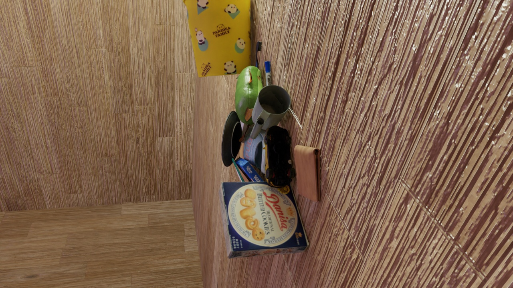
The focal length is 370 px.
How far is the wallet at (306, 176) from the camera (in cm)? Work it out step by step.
Edge pixels: (306, 146), (306, 198)
Actual size ~ 11.3 cm
Size in pixels = 198 - 146 = 52 px
Distance = focal length * actual size / size in pixels = 370 * 11.3 / 52 = 80.4 cm
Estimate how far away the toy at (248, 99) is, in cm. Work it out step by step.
Edge pixels: (253, 66), (241, 126)
Actual size ~ 18.5 cm
Size in pixels = sqrt((253 - 241)**2 + (126 - 66)**2) = 61 px
Distance = focal length * actual size / size in pixels = 370 * 18.5 / 61 = 112.2 cm
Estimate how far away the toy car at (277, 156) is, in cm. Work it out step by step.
Edge pixels: (277, 125), (279, 187)
Actual size ~ 15.4 cm
Size in pixels = sqrt((279 - 277)**2 + (187 - 125)**2) = 62 px
Distance = focal length * actual size / size in pixels = 370 * 15.4 / 62 = 91.9 cm
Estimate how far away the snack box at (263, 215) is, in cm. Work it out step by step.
Edge pixels: (222, 220), (302, 220)
Actual size ~ 18.7 cm
Size in pixels = 302 - 222 = 80 px
Distance = focal length * actual size / size in pixels = 370 * 18.7 / 80 = 86.5 cm
